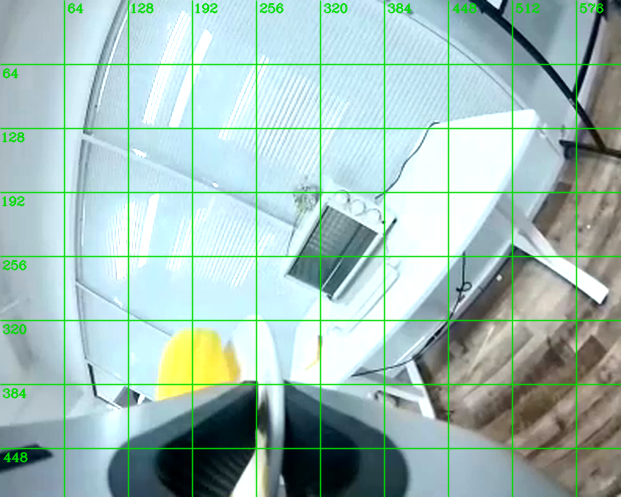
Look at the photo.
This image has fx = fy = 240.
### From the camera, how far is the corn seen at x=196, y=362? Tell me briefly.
Close to 12.3 cm.

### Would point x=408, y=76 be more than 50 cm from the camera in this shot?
yes

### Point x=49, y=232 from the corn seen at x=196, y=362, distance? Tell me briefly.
Looks like 211.5 cm.

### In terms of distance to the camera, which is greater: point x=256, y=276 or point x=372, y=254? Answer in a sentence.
Point x=256, y=276 is more distant.

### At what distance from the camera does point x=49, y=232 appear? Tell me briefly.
111.6 cm or so.

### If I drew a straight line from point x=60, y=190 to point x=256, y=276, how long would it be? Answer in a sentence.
It's about 146.7 cm.

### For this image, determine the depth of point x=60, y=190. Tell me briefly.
Depth: 101.5 cm.

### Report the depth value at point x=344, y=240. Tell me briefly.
Approximately 114.1 cm.

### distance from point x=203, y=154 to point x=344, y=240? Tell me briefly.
approx 79.7 cm

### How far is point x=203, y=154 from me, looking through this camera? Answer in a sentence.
I'd estimate 102.6 cm.

